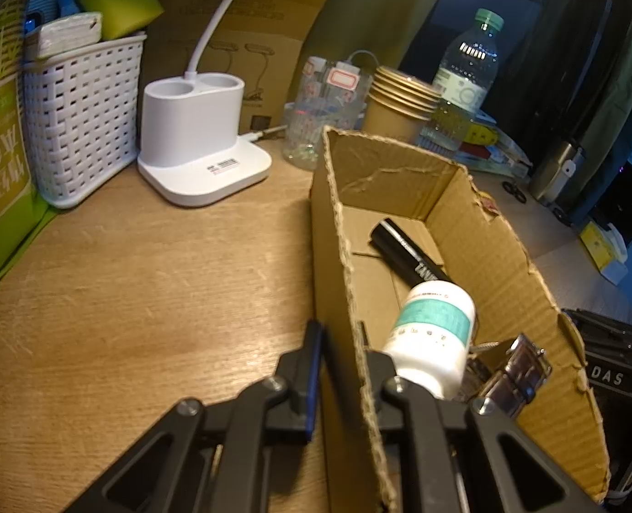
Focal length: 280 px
Depth to the black marker at (407, 253), please. Give it in centimetres.
Answer: around 18.1 centimetres
Estimate the distance between the camera and the metal watch at (512, 372). Give it in centimetres.
Answer: around 8.1 centimetres
is the open cardboard box at (494, 249) further away than 6.8 centimetres from cam
Answer: yes
Could you check if the teal label at (436, 315) is closer to the camera than 6.8 centimetres?
Answer: no
From this vantage point, how far off is point (283, 264) in centimetres?
Answer: around 17.5 centimetres
How long would a straight line from the black marker at (407, 253) to the open cardboard box at (494, 249) be in centimetres?
Answer: around 6.3 centimetres
Which is the more faraway one, point (394, 441) or point (547, 264)?
Answer: point (547, 264)
Hey, which is nearer the camera, point (412, 367) or point (501, 140)?
Answer: point (412, 367)
